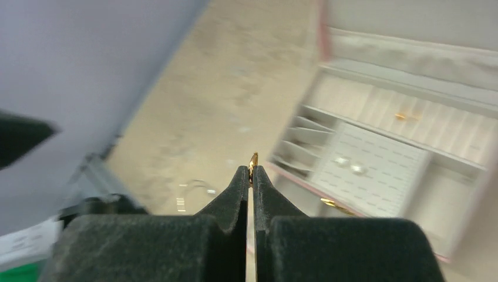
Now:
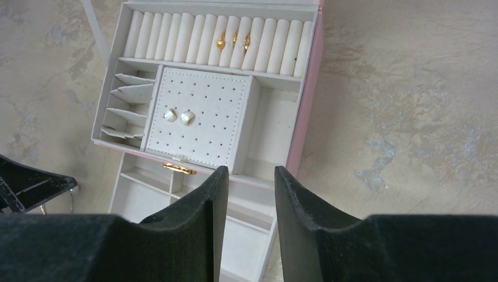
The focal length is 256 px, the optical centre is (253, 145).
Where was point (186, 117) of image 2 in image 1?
[356, 168]
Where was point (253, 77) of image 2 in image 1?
[430, 152]
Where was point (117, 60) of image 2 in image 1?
[301, 106]
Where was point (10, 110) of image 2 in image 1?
[180, 115]
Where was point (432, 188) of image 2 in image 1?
out of view
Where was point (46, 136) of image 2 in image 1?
[202, 142]
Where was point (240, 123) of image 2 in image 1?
[411, 188]
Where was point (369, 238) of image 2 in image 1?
on the gripper
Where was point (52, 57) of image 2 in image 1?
[225, 85]
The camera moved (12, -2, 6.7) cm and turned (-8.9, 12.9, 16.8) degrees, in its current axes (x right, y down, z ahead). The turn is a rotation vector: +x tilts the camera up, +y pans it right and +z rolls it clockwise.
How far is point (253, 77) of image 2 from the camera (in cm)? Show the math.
Same point in image 1: (430, 152)
Lens distortion: small
With the camera's turn undone = (430, 152) rotated by (8.9, -12.9, -16.8) degrees = (348, 75)
Parallax in x = 348 - 253 = 95 px
Pixels from centre = 348 - 253 = 95 px
Depth = (focal length * move right - pixels from centre * move ahead) / parallax = (256 * 12 - 95 * 6.7) / 95 = (3072 - 636.5) / 95 = 2435.5 / 95 = 25.6 cm
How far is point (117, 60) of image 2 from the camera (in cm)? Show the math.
Same point in image 1: (301, 106)
Lens distortion: small
With the camera's turn undone = (301, 106) rotated by (8.9, -12.9, -16.8) degrees = (225, 61)
Parallax in x = 225 - 117 = 108 px
Pixels from centre = 225 - 253 = -28 px
Depth = (focal length * move right - pixels from centre * move ahead) / parallax = (256 * 12 - (-28) * 6.7) / 108 = (3072 - (-187.6)) / 108 = 3259.6 / 108 = 30.2 cm
